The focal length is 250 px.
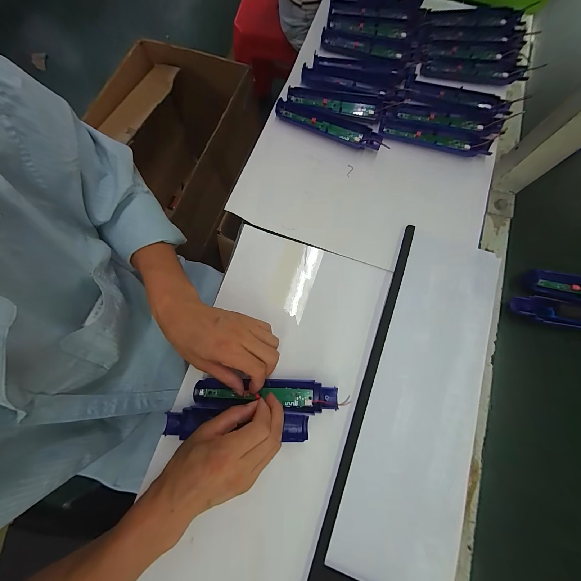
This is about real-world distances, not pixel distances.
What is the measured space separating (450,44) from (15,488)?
2.806 ft

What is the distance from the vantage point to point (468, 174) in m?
0.401

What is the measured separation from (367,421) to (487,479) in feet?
0.725

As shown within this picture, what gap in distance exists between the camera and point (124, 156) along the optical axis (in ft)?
0.981

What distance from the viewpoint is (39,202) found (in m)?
0.237

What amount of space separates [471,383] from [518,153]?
32.7 centimetres

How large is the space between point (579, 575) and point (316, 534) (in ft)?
0.993

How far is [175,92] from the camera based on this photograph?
91.7 centimetres

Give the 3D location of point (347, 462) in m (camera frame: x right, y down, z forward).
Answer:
(0.069, 0.209, 0.309)

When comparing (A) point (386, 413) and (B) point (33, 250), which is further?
(A) point (386, 413)

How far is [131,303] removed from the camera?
0.383 metres

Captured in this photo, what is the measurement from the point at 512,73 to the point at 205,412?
2.400ft

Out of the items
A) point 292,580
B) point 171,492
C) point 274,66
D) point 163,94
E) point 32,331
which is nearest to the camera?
point 32,331

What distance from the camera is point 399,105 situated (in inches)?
16.33

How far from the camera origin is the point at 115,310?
297 mm

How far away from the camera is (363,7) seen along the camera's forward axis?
465 mm

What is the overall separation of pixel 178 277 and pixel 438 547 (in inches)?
16.98

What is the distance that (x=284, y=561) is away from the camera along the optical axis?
0.284m

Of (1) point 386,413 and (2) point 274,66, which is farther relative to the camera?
(2) point 274,66

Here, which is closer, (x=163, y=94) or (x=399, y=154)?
(x=399, y=154)

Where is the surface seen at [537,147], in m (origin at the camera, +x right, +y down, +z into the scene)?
(0.317, -0.184, 0.326)

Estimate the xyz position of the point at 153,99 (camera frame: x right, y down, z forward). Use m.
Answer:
(-0.425, -0.590, 0.787)

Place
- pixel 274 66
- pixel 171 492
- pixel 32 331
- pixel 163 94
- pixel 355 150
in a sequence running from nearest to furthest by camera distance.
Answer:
pixel 32 331 → pixel 171 492 → pixel 355 150 → pixel 163 94 → pixel 274 66
